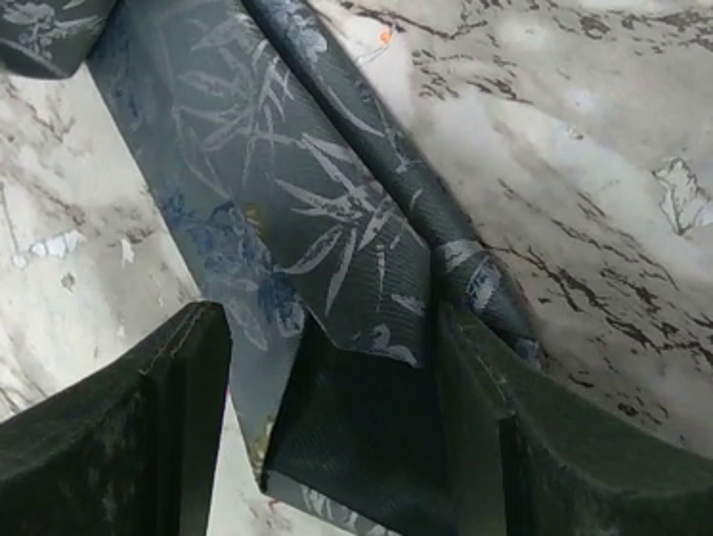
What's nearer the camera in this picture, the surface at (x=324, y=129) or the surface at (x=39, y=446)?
the surface at (x=39, y=446)
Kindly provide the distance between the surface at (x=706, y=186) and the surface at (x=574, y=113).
1.0 inches
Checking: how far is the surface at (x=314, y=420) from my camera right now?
6.6 inches
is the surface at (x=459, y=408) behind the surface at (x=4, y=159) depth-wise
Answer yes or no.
no
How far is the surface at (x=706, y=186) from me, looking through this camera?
4.6 inches
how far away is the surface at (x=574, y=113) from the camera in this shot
5.0 inches
